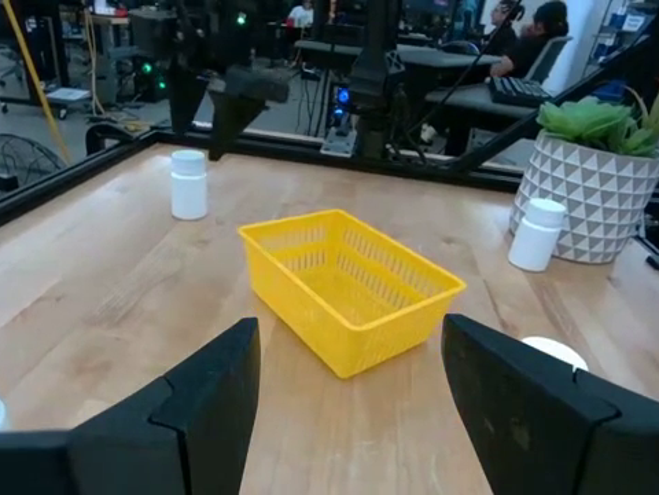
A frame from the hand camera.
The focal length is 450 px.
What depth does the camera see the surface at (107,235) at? ~46.3 cm
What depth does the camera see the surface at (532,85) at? ~134.6 cm
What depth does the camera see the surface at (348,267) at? ~43.2 cm
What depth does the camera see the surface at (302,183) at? ~68.9 cm
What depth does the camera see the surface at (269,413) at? ~28.4 cm
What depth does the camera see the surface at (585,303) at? ~46.3 cm
